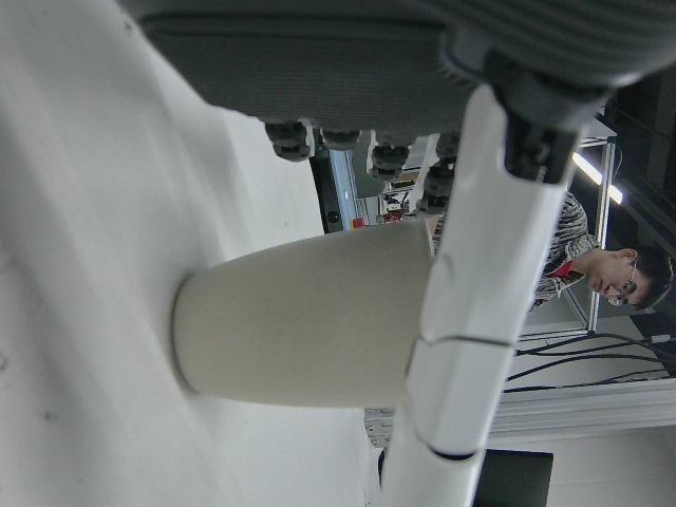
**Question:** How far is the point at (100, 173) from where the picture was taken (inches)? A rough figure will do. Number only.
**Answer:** 6

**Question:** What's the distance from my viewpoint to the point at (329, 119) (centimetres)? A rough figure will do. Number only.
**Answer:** 9

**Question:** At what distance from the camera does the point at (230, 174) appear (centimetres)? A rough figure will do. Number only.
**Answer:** 29

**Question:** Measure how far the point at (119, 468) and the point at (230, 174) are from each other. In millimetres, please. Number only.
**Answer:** 178

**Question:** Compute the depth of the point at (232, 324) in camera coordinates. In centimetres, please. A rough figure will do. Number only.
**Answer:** 19

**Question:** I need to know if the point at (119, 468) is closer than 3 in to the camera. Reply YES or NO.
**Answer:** NO

